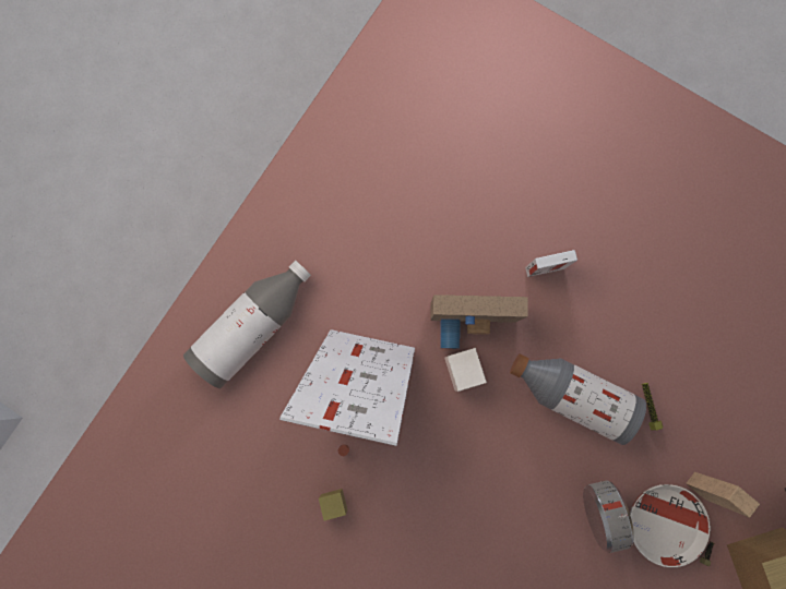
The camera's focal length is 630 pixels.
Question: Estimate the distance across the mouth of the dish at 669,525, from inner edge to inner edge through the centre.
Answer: 10.2 cm

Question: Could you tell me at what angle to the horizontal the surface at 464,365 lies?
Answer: 0°

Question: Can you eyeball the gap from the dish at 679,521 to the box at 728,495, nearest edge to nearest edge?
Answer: 0.7 cm

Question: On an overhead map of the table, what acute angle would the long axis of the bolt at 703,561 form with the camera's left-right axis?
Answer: 67°

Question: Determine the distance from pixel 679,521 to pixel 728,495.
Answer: 11.7 cm

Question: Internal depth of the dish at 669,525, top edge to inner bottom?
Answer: 1.5 cm

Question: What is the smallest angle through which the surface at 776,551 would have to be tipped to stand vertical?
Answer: 0°

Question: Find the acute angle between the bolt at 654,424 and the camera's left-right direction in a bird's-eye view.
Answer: 78°

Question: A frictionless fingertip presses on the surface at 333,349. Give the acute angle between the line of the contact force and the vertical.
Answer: 65°

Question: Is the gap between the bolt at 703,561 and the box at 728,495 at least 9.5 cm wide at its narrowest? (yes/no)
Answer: no

